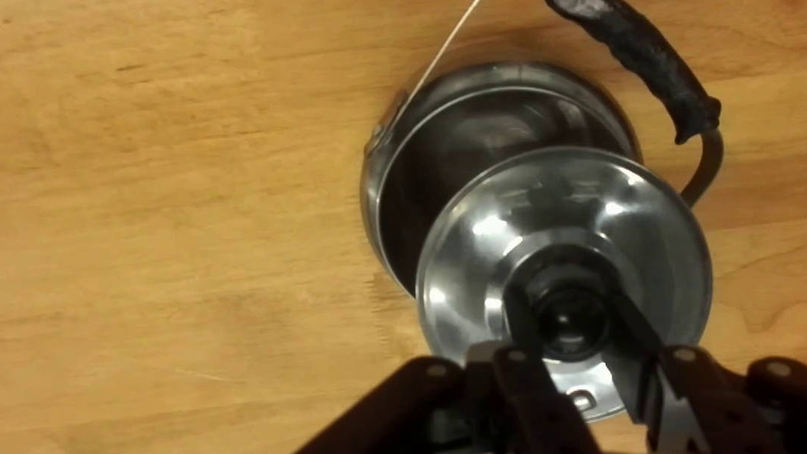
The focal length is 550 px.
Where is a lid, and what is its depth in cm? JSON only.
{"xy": [566, 227], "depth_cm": 17.1}
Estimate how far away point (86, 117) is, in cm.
24.7
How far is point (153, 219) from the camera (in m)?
0.271
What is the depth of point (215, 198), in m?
0.267
